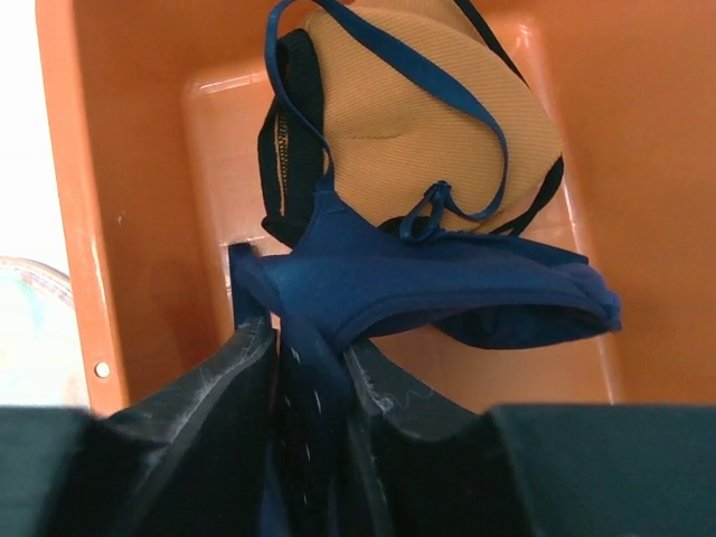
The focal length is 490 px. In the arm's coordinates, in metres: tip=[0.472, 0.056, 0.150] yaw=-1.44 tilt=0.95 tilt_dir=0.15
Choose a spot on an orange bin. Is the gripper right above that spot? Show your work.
Orange bin: pixel (652, 72)
Where the gripper would land: (298, 327)
Offset right in the image ≈ 0.161 m
Offset up in the image ≈ 0.115 m
Image right, in the arm's axes = (cos(yaw), sin(yaw)) = (cos(-1.44), sin(-1.44)) = (0.130, -0.991)
Image up, in the arm's axes = (-sin(yaw), cos(yaw)) = (0.991, 0.130)
Move = offset right * image right + offset up * image up = 0.161 * (0.130, -0.991) + 0.115 * (0.991, 0.130) = (0.135, -0.145) m
Target = tip + move = (0.472, 0.056) + (0.135, -0.145) = (0.607, -0.089) m
Length of the move = sqrt(0.135^2 + (-0.145)^2) = 0.198 m
Lined up (within 0.02 m)? 0.198 >= 0.02, so no
